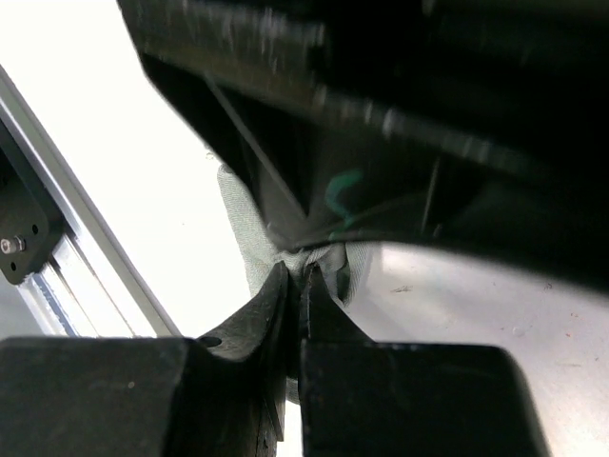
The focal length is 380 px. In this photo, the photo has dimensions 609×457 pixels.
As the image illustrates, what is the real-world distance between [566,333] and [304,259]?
93mm

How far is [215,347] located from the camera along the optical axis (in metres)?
0.07

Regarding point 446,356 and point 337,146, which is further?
point 337,146

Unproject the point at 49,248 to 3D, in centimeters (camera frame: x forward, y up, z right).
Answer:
(23.5, -1.4, -16.8)

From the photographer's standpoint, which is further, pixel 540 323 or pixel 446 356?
pixel 540 323

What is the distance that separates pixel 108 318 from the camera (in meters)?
0.23

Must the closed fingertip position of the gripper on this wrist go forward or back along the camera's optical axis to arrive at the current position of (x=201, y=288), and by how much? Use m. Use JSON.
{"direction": "forward", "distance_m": 0.043}

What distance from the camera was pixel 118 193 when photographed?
8.25 inches

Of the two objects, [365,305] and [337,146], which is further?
[365,305]

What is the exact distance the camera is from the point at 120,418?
3.0cm

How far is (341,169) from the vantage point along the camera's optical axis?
7.9 centimetres

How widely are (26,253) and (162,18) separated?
243 millimetres

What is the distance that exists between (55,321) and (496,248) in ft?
0.92

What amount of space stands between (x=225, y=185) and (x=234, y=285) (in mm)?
59

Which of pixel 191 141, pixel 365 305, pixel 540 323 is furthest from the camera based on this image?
pixel 191 141

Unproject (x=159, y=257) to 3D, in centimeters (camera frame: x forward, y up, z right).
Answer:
(20.3, -1.7, -8.3)

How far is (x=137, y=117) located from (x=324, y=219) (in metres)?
0.15

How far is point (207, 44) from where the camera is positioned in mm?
57

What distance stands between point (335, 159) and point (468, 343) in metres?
0.10

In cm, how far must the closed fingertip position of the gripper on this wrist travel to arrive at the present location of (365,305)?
3.1

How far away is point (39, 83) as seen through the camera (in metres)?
0.23

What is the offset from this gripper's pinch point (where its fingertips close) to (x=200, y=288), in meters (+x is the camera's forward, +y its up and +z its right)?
(0.044, -0.014, -0.052)

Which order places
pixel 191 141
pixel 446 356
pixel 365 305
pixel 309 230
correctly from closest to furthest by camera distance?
pixel 446 356 < pixel 309 230 < pixel 365 305 < pixel 191 141

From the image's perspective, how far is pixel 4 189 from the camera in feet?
0.78

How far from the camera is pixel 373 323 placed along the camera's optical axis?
0.15m

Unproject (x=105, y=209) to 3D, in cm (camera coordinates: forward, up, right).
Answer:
(21.6, 1.0, -12.1)

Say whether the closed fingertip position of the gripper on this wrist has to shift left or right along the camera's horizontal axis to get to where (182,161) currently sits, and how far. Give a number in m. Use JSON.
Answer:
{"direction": "left", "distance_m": 0.060}
